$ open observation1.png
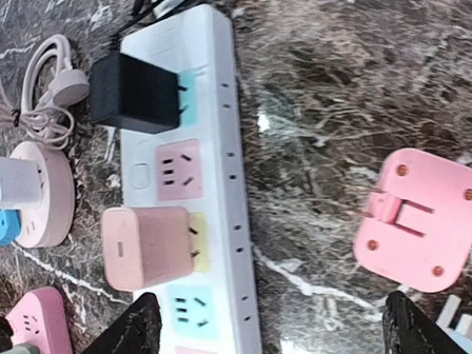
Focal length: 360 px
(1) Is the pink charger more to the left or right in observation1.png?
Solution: right
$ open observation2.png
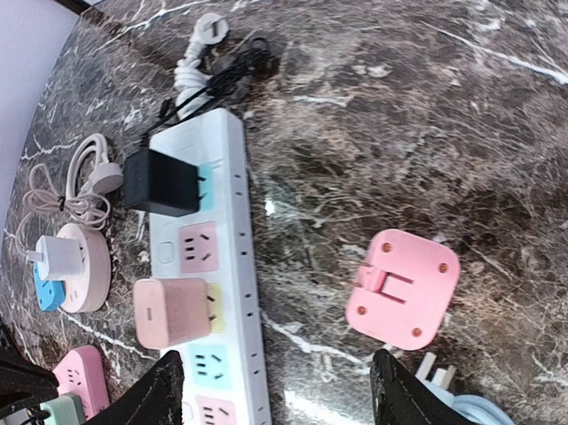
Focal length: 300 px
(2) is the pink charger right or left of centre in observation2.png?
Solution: right
